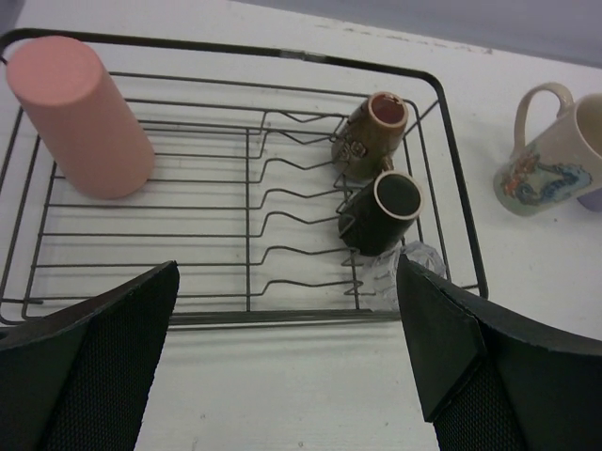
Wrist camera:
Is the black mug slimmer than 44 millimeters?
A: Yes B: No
B
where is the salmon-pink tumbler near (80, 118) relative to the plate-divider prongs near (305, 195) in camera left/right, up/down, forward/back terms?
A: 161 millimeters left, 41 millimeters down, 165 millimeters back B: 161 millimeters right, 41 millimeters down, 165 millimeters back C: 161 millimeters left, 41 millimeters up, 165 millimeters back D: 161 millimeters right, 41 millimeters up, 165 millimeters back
C
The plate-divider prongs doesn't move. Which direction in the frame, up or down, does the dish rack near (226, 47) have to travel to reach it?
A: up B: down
B
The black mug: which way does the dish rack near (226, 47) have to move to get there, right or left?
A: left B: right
B
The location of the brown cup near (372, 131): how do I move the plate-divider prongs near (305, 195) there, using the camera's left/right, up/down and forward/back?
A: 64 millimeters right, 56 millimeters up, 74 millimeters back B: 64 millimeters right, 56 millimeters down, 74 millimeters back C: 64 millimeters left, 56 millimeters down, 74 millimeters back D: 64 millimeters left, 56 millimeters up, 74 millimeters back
A
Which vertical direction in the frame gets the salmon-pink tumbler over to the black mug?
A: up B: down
B
